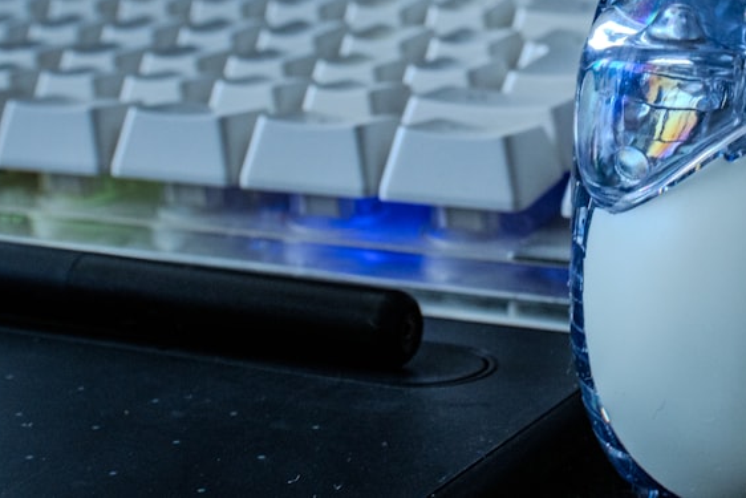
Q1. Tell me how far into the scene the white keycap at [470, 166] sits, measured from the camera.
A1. The depth is 22.7 cm.

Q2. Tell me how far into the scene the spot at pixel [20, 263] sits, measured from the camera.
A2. The depth is 22.4 cm.

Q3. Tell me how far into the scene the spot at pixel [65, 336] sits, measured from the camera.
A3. The depth is 22.2 cm.

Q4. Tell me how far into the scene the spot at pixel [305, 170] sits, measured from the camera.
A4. The depth is 23.6 cm.

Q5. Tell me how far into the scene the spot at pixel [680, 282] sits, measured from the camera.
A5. The depth is 18.4 cm.

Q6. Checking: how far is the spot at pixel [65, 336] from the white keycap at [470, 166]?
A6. Somewhere around 4.9 cm.

